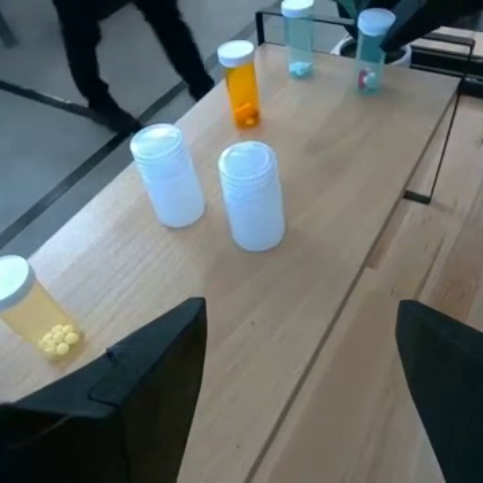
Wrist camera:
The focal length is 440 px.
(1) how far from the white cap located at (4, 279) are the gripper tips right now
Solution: approx. 15.7 centimeters
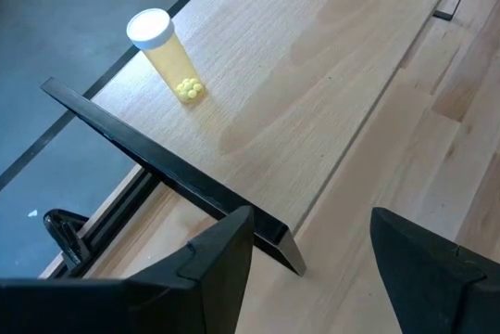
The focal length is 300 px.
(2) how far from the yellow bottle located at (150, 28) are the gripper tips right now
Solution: approx. 15.3 centimeters
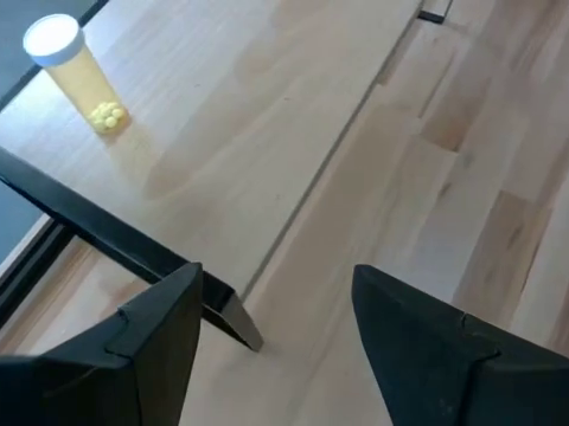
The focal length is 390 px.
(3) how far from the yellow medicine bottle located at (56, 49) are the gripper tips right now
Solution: approx. 15.1 centimeters
